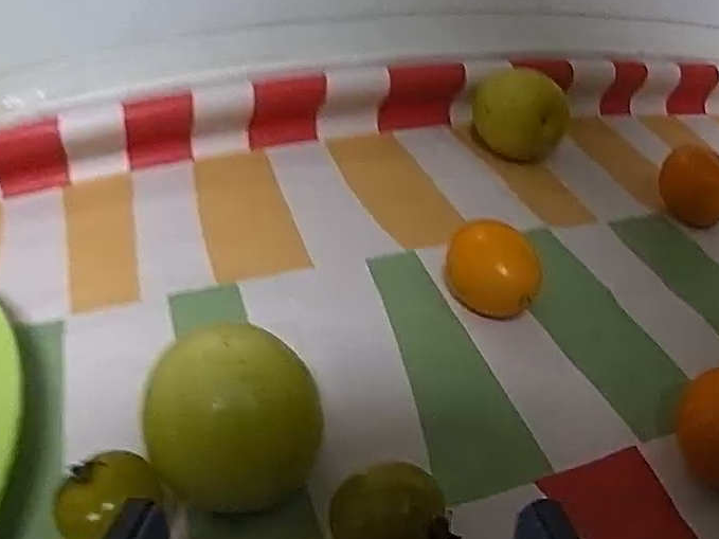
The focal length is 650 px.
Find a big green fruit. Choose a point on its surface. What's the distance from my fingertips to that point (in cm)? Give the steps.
Where the fingertips would meet: pixel (338, 512), depth ≈ 13.1 cm
Big green fruit: pixel (233, 423), depth ≈ 15.2 cm
Forward = object depth − fingertip depth = 15.2 − 13.1 = 2.1 cm
Right of the fingertips ≈ -2.5 cm
Down from the fingertips ≈ -1.6 cm
Straight-line distance = √(forward² + right² + down²) = √(2.1² + (-2.5)² + (-1.6)²) = 3.6 cm
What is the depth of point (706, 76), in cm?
37.2
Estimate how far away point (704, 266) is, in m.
0.259
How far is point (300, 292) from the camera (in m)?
0.243
